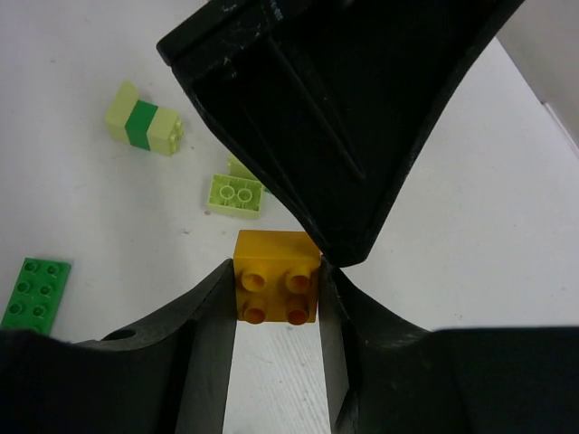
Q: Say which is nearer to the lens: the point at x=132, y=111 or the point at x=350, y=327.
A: The point at x=350, y=327.
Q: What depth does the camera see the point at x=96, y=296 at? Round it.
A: ~29 cm.
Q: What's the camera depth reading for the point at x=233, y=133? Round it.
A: ~9 cm.
